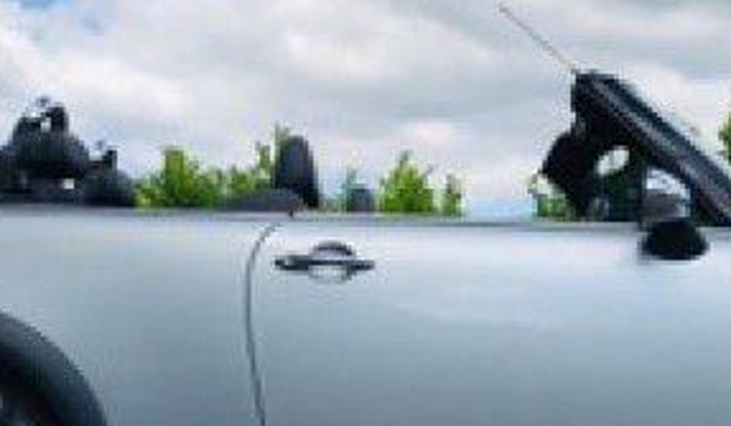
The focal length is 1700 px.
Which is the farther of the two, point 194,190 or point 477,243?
point 194,190

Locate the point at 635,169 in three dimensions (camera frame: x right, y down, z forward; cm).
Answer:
(80, -13, 503)

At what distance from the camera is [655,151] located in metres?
4.87

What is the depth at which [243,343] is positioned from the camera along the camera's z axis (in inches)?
177

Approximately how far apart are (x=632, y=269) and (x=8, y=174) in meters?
1.80

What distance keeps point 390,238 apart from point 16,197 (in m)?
1.09

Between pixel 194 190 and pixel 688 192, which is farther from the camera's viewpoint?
pixel 194 190

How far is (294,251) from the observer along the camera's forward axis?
458 centimetres

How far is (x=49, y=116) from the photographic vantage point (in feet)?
17.5

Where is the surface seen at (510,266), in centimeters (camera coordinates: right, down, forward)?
(39, 14, 452)

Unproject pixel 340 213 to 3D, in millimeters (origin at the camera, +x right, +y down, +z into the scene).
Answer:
(-70, 0, 4733)

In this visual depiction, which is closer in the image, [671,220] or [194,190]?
[671,220]

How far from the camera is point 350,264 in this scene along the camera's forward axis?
4.54m

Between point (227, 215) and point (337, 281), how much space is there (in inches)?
15.3

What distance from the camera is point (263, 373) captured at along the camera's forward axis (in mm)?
4483

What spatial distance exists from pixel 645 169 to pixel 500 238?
52 cm

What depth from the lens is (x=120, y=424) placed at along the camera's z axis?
449cm

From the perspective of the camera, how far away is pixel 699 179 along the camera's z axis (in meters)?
4.79

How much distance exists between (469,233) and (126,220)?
94 centimetres

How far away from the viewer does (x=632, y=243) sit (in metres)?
4.59

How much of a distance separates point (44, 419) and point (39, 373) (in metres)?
0.14
